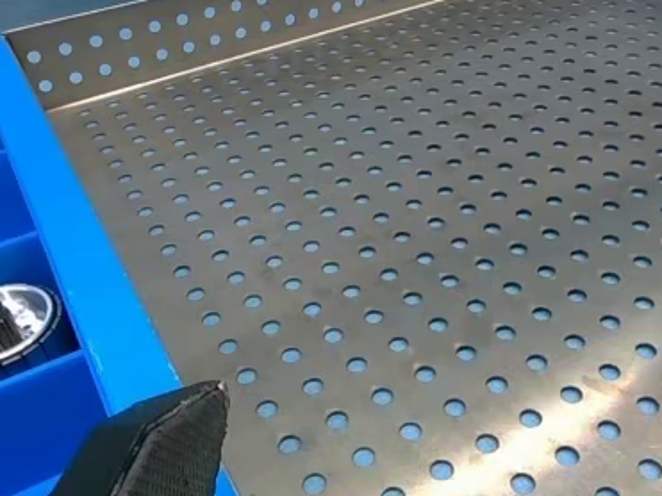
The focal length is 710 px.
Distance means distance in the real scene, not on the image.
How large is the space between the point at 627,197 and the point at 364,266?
0.12m

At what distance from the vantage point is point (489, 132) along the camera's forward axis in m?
0.35

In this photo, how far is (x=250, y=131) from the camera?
0.37 metres

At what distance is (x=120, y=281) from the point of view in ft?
0.59

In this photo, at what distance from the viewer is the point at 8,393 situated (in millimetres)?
181

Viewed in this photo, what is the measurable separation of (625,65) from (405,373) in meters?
0.25

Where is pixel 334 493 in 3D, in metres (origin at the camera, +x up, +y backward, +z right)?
(-0.073, -0.204, 0.001)

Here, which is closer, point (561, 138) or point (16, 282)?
point (16, 282)

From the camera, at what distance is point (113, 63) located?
1.342ft

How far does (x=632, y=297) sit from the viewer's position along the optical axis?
254 millimetres

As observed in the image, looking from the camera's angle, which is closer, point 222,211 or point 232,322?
point 232,322

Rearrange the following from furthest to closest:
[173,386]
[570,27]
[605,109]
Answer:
[570,27]
[605,109]
[173,386]

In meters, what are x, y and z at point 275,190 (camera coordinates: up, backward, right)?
(0.026, -0.329, -0.024)

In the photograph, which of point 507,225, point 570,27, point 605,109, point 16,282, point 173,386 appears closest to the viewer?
point 173,386

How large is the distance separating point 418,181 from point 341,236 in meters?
0.05

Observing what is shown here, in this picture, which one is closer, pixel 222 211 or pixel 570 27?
pixel 222 211

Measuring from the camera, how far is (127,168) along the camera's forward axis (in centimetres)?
35.4

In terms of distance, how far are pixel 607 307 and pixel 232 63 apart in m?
0.27

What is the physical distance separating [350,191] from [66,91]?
0.18 metres

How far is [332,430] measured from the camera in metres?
0.22

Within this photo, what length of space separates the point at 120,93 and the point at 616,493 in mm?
336

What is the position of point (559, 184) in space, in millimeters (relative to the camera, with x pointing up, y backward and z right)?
(28, -311, 102)

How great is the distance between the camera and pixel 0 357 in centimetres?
20.5
